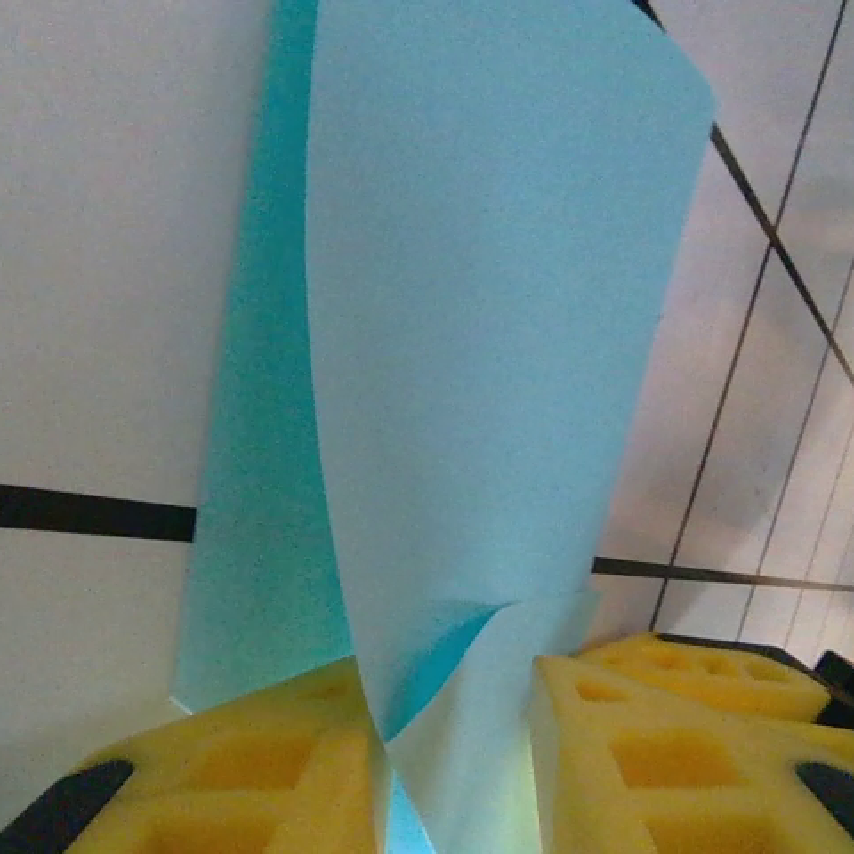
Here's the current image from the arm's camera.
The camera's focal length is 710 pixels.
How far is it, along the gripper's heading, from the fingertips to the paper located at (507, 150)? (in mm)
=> 40
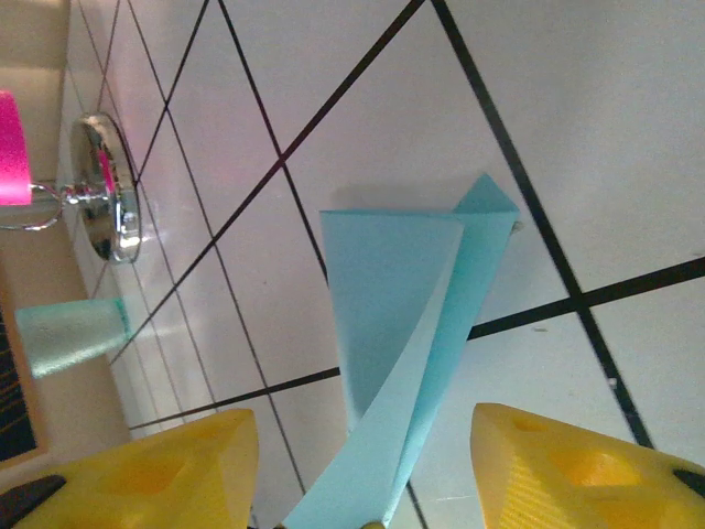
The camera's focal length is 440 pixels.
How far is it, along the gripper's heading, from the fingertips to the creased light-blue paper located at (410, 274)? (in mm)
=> 66
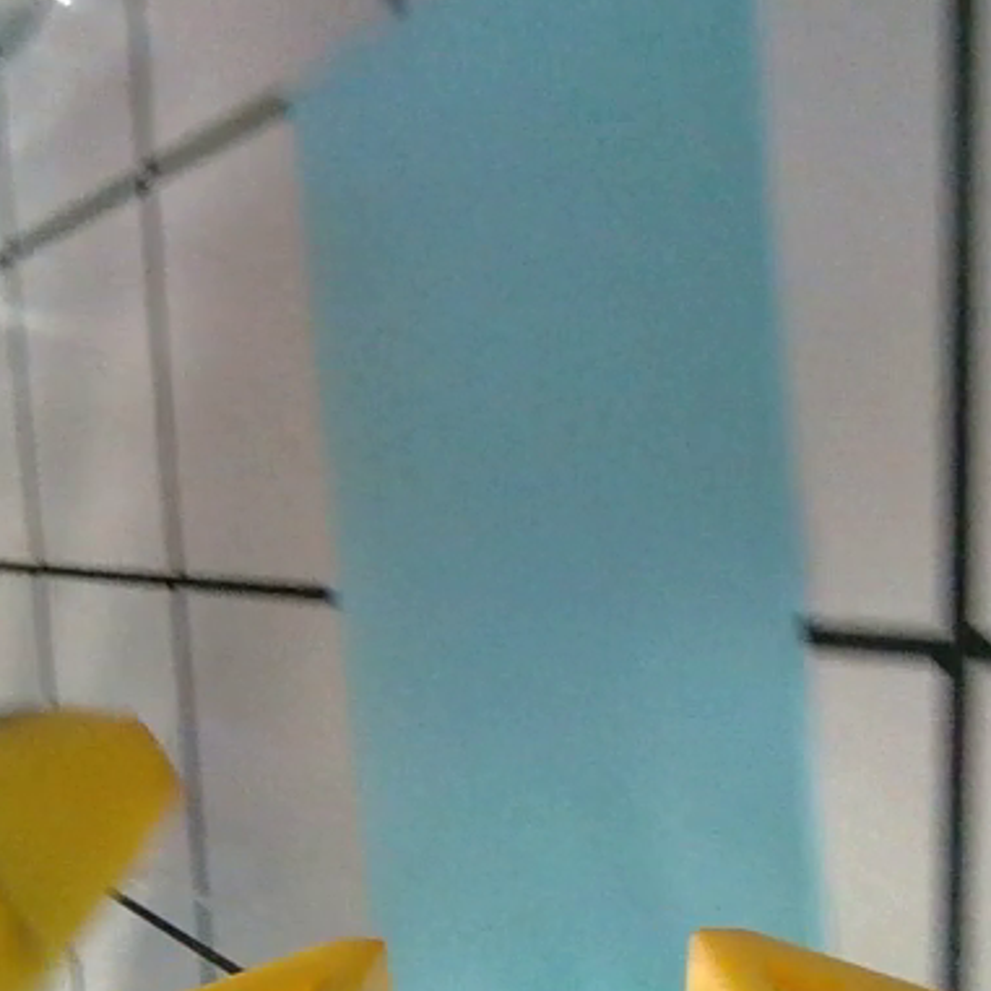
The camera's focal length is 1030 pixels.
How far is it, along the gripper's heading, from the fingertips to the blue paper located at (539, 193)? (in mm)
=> 104
